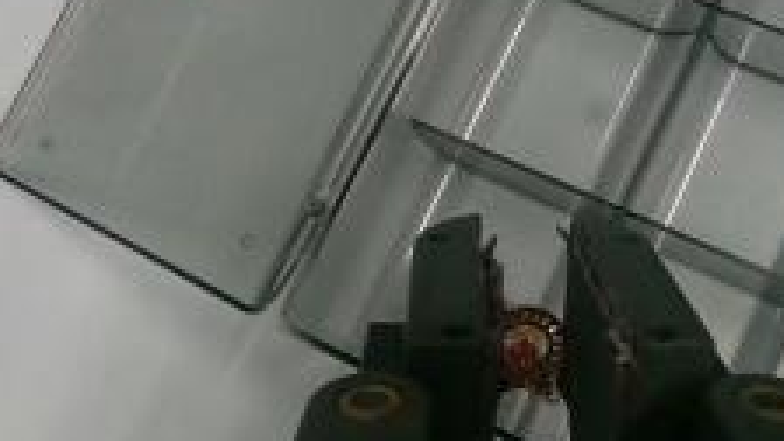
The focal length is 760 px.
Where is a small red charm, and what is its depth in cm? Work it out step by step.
Pixel: (530, 348)
Opposite edges: (532, 309), (532, 393)
Apparent size = 393 - 309 = 84 px
Physical size ~ 1.0 cm
Distance = focal length * physical size / apparent size = 760 * 1.0 / 84 = 9.0 cm
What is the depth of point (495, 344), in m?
0.09
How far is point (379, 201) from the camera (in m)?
0.21
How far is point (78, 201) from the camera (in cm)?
23.6
